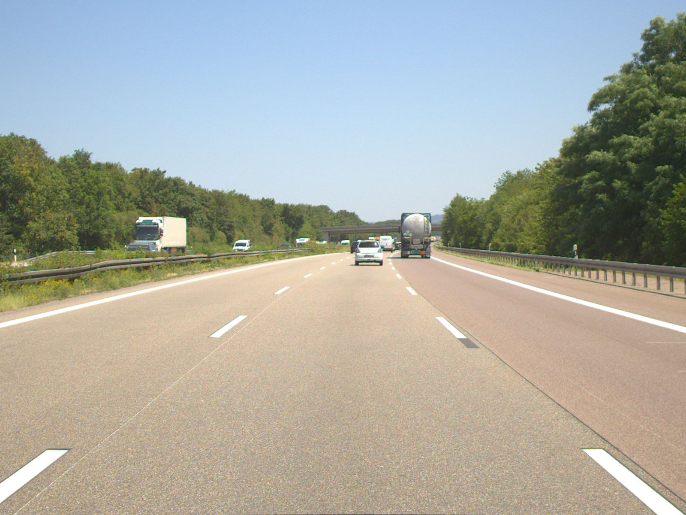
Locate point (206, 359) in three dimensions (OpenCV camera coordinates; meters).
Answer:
(-1.71, 1.27, 18.48)

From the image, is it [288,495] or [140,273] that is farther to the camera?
[140,273]

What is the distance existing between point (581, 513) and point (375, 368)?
932 centimetres

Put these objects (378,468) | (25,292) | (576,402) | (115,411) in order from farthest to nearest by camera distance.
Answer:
(25,292) > (576,402) > (115,411) > (378,468)

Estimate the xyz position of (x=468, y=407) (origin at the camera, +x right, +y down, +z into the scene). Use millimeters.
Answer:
(1158, 1365, 13519)

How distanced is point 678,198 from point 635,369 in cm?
5612

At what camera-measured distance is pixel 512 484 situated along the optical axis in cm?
920

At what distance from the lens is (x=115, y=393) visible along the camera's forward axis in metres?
14.4

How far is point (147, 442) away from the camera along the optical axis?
11.0 meters

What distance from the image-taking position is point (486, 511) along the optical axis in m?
8.34

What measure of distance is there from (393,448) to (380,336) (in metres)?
12.3

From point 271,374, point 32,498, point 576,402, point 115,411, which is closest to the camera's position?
point 32,498

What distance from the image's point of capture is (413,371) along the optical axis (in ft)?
56.0

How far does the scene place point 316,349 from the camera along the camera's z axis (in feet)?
66.8

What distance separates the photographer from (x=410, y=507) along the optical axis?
27.6ft

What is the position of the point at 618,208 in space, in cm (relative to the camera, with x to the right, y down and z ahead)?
(1468, -260, 7819)

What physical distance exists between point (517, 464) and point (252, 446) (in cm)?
202

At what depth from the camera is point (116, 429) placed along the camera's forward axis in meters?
11.7

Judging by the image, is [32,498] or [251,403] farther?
[251,403]

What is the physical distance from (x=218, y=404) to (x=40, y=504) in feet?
16.7

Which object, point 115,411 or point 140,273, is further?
point 140,273

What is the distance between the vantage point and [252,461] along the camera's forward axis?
33.0 feet

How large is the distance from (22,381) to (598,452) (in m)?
7.10
